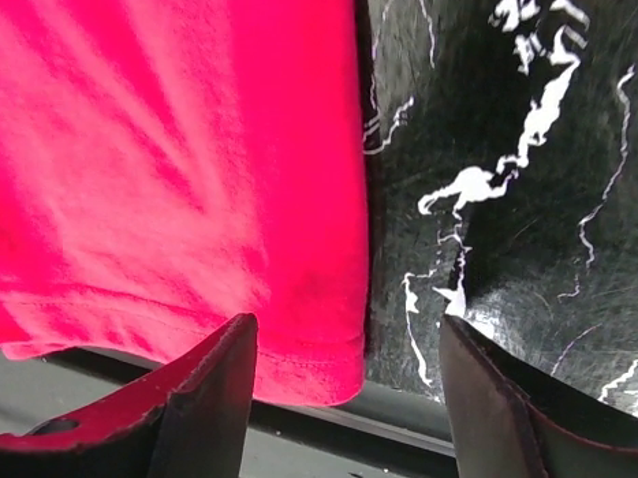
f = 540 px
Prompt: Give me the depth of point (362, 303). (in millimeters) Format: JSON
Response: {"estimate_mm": 157}

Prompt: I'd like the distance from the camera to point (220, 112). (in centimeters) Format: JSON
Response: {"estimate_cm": 13.8}

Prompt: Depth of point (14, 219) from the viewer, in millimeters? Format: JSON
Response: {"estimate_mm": 186}

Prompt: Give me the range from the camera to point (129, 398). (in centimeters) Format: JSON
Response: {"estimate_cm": 9.0}

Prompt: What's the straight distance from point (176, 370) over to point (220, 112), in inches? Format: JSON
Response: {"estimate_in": 2.6}

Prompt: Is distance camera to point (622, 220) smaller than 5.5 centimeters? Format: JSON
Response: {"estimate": false}

